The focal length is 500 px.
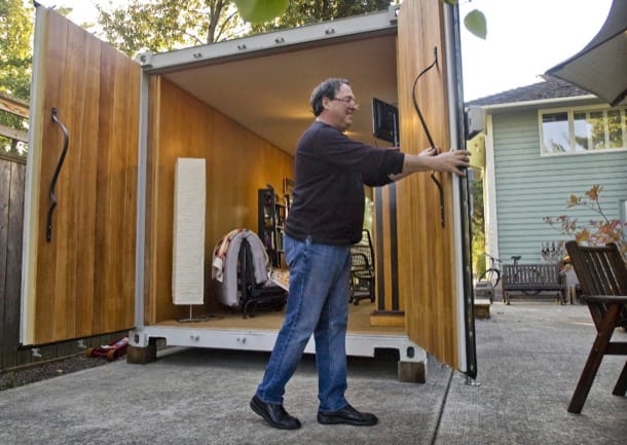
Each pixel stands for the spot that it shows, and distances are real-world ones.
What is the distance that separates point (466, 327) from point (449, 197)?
50 cm

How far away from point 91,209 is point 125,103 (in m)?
0.89

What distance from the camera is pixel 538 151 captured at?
34.4 feet

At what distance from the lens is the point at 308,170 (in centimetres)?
221

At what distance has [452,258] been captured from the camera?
1.92 m

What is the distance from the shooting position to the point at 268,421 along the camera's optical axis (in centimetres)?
212

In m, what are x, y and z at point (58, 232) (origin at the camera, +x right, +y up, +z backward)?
(-1.52, -0.06, -2.97)

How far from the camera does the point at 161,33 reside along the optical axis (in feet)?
35.2

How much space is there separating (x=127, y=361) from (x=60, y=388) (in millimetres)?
840

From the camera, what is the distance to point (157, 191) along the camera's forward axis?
13.1 ft

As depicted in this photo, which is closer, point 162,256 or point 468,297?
point 468,297

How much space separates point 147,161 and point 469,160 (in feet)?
9.07

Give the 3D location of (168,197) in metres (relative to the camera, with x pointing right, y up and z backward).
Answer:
(-1.23, 0.21, -4.22)

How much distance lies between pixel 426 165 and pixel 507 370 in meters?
1.98

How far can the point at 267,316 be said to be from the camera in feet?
15.7

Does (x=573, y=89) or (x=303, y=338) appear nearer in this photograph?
(x=303, y=338)

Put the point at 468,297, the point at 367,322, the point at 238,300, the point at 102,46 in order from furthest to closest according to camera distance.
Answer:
1. the point at 238,300
2. the point at 367,322
3. the point at 102,46
4. the point at 468,297

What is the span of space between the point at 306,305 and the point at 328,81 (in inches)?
39.9

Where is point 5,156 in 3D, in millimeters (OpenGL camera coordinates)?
(-2065, 441, -3344)

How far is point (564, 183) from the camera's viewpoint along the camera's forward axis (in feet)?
33.9

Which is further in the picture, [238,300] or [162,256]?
[238,300]

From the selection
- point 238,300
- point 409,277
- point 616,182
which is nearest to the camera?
point 409,277

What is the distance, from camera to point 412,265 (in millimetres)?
2770
